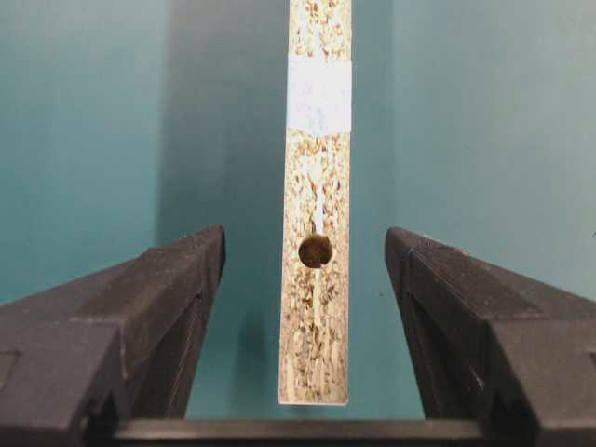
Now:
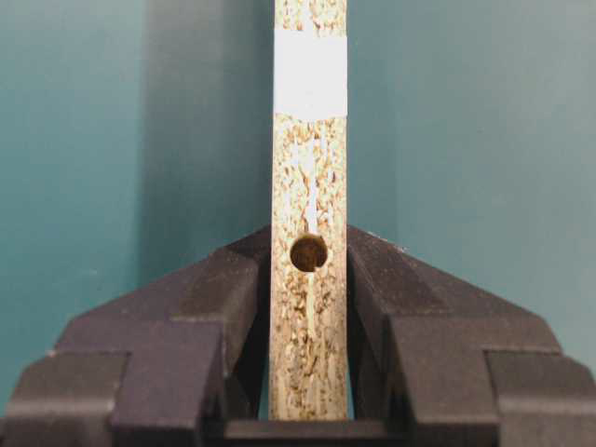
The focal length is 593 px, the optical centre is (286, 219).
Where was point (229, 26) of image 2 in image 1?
[243, 41]
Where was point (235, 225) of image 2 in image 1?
[247, 222]
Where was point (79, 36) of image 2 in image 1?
[105, 48]
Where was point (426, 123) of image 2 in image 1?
[422, 132]
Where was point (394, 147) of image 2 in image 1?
[393, 153]
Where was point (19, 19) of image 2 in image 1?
[49, 31]
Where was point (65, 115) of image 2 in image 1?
[91, 119]
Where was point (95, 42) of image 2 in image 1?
[120, 53]
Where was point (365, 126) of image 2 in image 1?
[366, 133]
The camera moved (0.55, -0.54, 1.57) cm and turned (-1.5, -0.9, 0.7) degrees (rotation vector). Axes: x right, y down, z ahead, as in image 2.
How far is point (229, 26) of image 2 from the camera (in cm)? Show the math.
Match in image 1: (243, 41)
Lens distortion: small
With the camera's turn undone = (243, 41) rotated by (1.5, 0.9, -0.7) degrees = (250, 25)
Parallax in x = 250 − 229 = 21 px
Pixels from centre = 250 − 286 = -36 px
Depth = (focal length × move right − pixels from centre × move ahead) ÷ parallax = (593 × 0.55 − (-36) × 1.57) ÷ 21 = (326.15 − (-56.52)) ÷ 21 = 382.67 ÷ 21 = 18.2 cm
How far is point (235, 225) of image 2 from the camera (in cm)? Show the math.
Match in image 1: (247, 222)
Lens distortion: small
With the camera's turn undone = (247, 222) rotated by (1.5, 0.9, -0.7) degrees = (256, 207)
Parallax in x = 256 − 235 = 21 px
Pixels from centre = 256 − 286 = -30 px
Depth = (focal length × move right − pixels from centre × move ahead) ÷ parallax = (593 × 0.55 − (-30) × 1.57) ÷ 21 = (326.15 − (-47.1)) ÷ 21 = 373.25 ÷ 21 = 17.8 cm
